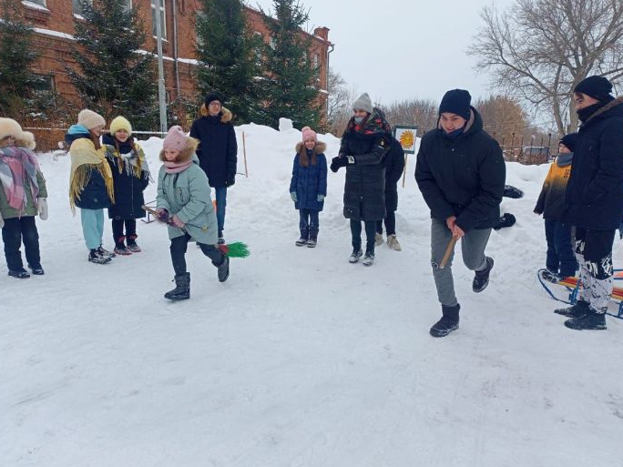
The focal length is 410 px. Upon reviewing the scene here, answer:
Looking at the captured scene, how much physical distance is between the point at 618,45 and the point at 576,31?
8.31 feet

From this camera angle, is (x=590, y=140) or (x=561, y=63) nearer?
(x=590, y=140)

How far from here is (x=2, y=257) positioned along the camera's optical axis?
17.0 ft

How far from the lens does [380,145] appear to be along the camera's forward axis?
506cm

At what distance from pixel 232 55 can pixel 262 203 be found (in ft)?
34.9

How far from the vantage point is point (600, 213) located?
3.33m

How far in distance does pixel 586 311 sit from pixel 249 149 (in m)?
9.14

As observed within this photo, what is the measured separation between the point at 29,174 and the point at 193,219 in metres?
2.18

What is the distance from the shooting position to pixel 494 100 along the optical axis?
2363 inches

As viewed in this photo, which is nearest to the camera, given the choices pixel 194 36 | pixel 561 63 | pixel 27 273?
pixel 27 273

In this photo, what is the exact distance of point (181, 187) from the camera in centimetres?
399

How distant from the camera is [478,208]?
123 inches

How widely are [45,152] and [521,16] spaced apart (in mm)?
28690

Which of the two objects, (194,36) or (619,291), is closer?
(619,291)

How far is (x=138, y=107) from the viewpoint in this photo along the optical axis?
14862 mm

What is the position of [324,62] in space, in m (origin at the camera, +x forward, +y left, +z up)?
(30.56, -0.97, 12.77)

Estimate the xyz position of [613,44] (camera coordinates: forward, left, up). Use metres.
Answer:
(24.86, -18.09, 11.36)

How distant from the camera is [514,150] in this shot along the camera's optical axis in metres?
26.6

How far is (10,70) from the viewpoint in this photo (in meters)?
12.5

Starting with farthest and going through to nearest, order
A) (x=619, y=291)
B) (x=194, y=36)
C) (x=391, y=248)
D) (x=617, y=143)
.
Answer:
(x=194, y=36), (x=391, y=248), (x=619, y=291), (x=617, y=143)

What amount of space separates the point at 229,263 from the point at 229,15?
14.3 meters

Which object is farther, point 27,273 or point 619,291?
point 27,273

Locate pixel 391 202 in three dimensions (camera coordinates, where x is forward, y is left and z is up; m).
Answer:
(5.87, -1.14, 0.44)
